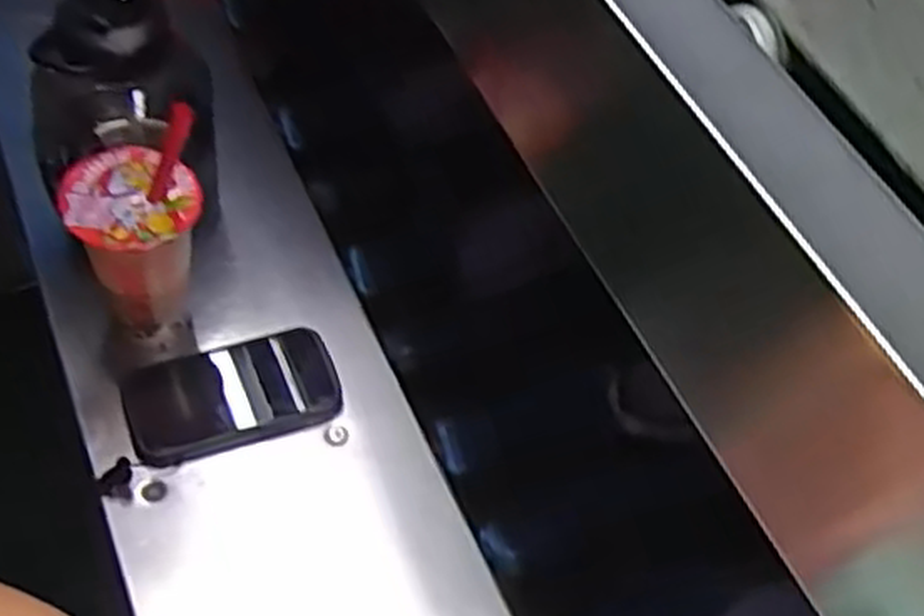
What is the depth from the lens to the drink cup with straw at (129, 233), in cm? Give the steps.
Edges: (174, 103), (174, 324)
Physical size across the view ~ 15.7 cm
Size in the image = 324 - 103 = 221 px
Focal length ~ 950 px
Depth = focal length * physical size / size in the image = 950 * 15.7 / 221 = 67.5 cm
